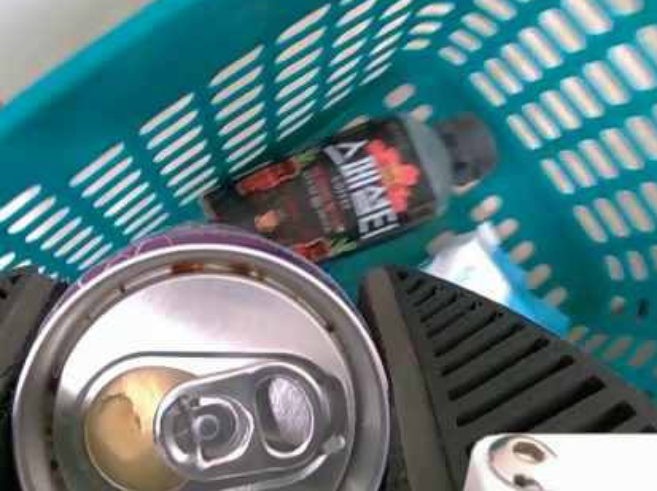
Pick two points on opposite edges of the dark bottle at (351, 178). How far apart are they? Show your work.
Physical size ≈ 6.0 cm
Edges: (333, 137), (378, 240)
Apparent size = √((378 − 333)² + (240 − 137)²) = 112 px
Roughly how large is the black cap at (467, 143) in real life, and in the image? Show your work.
Physical size ≈ 3.6 cm
Edges: (457, 116), (480, 177)
Apparent size = √((480 − 457)² + (177 − 116)²) = 65 px
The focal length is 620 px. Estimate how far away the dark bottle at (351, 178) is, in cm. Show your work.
Distance = focal length × physical size ÷ apparent size = 620 × 6.0 ÷ 112 = 33.2 cm
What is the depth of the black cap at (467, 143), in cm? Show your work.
Distance = focal length × physical size ÷ apparent size = 620 × 3.6 ÷ 65 = 34.3 cm
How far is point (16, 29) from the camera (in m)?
0.298
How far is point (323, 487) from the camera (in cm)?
9.5
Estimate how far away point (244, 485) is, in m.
0.094
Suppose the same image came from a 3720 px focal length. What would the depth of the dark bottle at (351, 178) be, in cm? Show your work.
Distance = focal length × physical size ÷ apparent size = 3720 × 6.0 ÷ 112 = 199.3 cm
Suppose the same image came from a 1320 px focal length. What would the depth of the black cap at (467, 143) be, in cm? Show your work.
Distance = focal length × physical size ÷ apparent size = 1320 × 3.6 ÷ 65 = 73.1 cm
